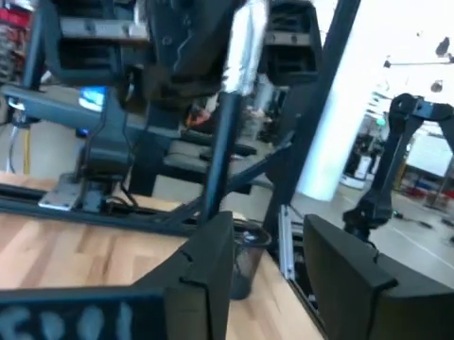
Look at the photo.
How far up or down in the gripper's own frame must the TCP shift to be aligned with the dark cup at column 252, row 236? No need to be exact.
The gripper should go 19 cm down.

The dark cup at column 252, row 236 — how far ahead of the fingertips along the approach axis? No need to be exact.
30 cm ahead.

